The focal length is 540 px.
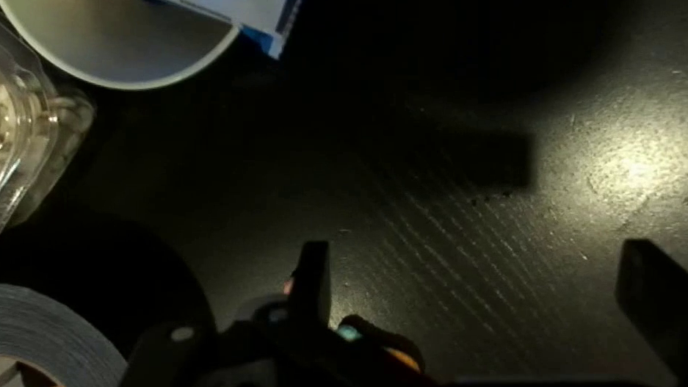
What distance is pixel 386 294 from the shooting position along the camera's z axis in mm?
281

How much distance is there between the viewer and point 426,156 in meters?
0.26

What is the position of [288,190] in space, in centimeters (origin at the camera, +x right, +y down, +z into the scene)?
(-2.8, -0.1, 28.0)

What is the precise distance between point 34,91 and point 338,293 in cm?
16.9

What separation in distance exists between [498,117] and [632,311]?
12.5cm

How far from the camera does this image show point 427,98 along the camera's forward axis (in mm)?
256

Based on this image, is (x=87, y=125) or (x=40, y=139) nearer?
(x=40, y=139)

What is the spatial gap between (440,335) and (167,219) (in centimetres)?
15.9

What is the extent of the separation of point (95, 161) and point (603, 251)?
0.876 ft

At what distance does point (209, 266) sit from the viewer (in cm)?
29.8

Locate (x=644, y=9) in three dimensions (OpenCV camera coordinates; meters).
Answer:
(0.132, -0.081, 0.229)

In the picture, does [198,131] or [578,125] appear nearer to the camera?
[578,125]

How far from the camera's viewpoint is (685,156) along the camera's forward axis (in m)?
0.24

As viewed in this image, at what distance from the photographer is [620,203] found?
9.75 inches

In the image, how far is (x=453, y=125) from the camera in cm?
25.6

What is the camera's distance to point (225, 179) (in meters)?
0.29

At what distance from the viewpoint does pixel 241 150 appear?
28.1 cm

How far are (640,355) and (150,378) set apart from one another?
250 millimetres

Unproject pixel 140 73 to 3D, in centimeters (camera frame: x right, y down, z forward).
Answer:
(-8.0, -4.7, 21.7)

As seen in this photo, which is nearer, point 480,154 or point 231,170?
point 480,154

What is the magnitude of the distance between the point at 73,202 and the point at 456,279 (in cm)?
21.2
